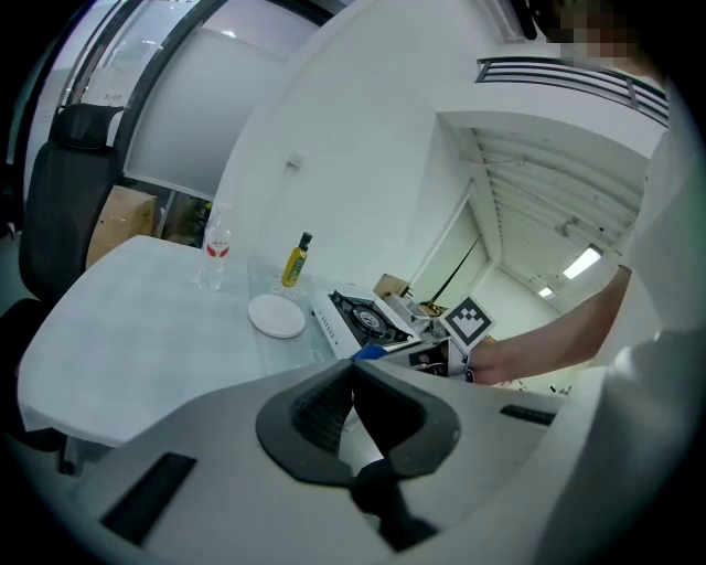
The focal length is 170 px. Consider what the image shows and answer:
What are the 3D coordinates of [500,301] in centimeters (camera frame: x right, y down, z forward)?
(442.3, 66.2, 394.9)

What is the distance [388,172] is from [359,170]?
291 millimetres

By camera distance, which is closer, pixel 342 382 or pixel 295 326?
pixel 342 382

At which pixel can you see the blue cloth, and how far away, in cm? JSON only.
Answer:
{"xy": [370, 353], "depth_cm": 27.8}

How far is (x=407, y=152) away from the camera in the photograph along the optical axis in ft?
3.921

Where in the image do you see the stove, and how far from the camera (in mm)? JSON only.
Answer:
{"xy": [360, 315], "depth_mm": 495}

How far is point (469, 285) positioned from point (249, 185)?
18.566 ft

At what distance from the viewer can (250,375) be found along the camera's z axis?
25.4 centimetres

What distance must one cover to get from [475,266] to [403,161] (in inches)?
164.57

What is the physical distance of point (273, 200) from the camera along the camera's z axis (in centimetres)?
96.6

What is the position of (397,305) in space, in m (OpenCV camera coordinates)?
(0.561, 0.311, 1.964)

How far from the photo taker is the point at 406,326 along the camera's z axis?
1.975 ft

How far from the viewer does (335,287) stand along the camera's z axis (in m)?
0.795

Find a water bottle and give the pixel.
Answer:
(216, 247)

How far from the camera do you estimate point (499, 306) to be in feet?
12.967

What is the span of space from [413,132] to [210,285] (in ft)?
5.672

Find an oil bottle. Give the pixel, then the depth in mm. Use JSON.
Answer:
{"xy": [292, 262], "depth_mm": 550}

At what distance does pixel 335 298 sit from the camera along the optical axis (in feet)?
1.659

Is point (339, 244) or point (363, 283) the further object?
point (363, 283)

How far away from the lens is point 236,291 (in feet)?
1.366
